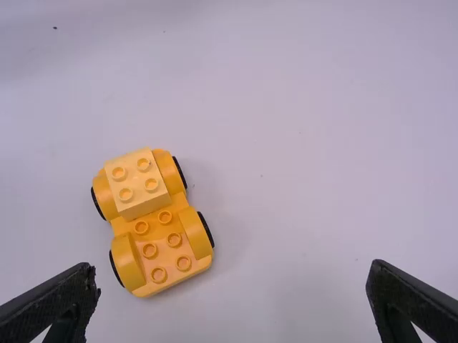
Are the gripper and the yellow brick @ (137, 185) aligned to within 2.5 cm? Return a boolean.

False

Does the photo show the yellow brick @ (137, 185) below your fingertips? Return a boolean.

False.

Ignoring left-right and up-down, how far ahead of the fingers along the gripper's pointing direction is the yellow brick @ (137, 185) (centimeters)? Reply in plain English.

For the fingertips to be even with the yellow brick @ (137, 185), the arm must advance 8.3 cm.

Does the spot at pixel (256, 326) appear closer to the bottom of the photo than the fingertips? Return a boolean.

True.

